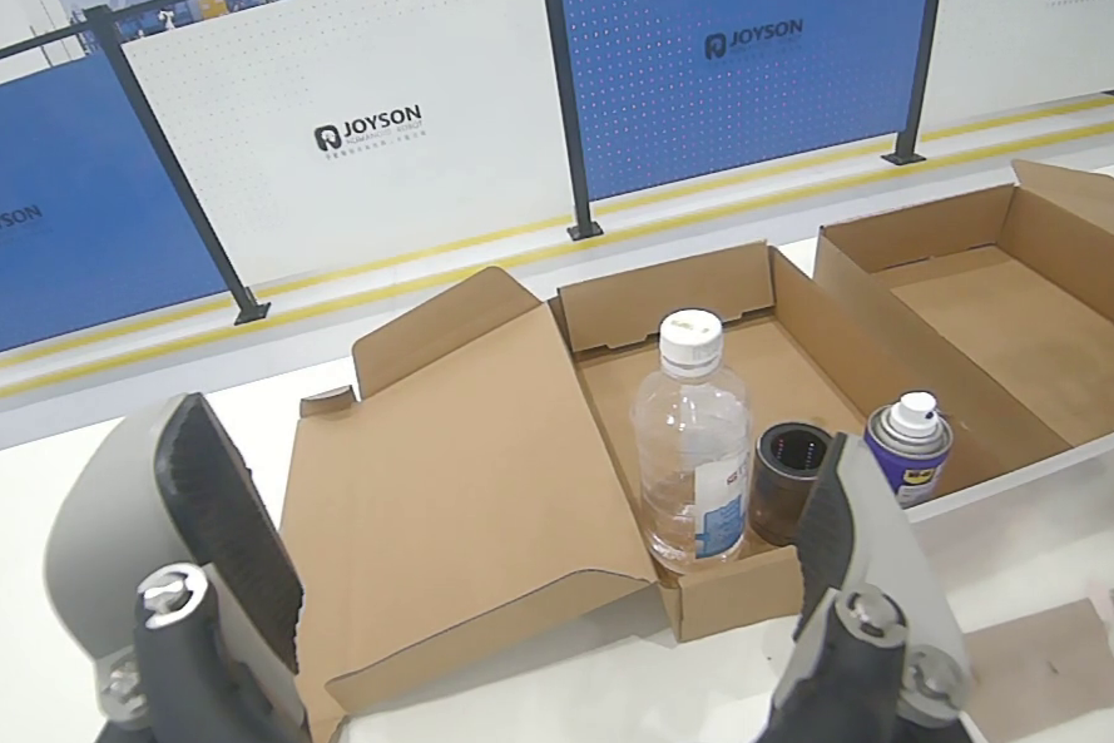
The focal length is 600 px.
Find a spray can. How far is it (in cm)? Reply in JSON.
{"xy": [912, 439], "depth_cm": 32.3}
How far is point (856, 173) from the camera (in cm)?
247.0
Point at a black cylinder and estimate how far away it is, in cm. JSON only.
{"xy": [790, 447], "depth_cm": 38.2}
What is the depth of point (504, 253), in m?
2.455
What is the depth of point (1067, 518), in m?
0.340
